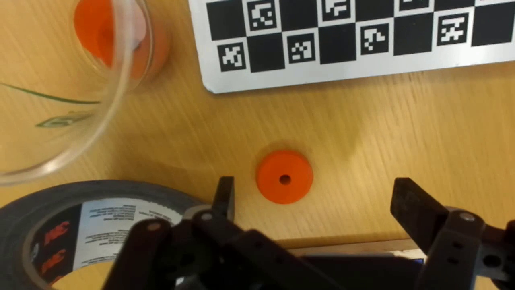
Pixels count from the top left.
How far into the scene is the checkered board, counting from the camera? A rough figure will do.

17 cm

The orange disc near x=285, y=171 to the checkered board near x=274, y=42, how far? A rough figure will do.

8 cm

8 cm: is the orange disc near x=285, y=171 wider than that?

no

